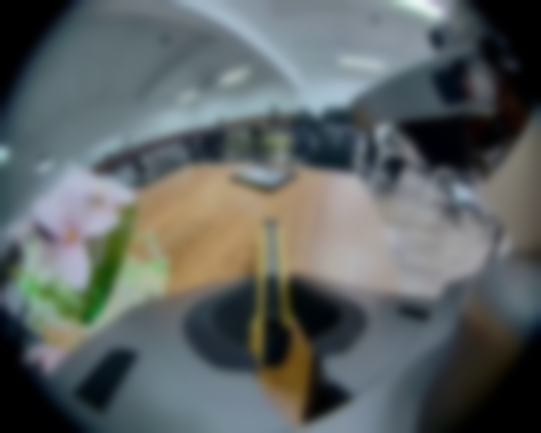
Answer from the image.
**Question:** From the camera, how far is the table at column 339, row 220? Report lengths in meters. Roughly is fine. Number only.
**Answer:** 0.25

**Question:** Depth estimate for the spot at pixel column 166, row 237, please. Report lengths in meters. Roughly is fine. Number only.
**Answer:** 0.22

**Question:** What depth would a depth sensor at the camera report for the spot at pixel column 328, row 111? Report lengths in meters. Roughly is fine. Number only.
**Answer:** 1.09

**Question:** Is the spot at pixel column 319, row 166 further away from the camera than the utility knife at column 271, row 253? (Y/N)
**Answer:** Y

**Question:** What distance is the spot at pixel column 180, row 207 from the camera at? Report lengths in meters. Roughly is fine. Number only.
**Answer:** 0.32

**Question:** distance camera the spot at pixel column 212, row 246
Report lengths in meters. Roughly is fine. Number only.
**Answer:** 0.21

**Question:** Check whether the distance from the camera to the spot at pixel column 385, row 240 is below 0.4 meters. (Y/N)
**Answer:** Y

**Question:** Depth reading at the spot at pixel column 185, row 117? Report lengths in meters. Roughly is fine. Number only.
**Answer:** 4.36

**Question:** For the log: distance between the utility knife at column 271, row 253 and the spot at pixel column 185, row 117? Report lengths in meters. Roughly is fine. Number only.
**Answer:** 7.39

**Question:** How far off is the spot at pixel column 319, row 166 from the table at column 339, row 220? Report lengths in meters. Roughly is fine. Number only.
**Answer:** 1.37

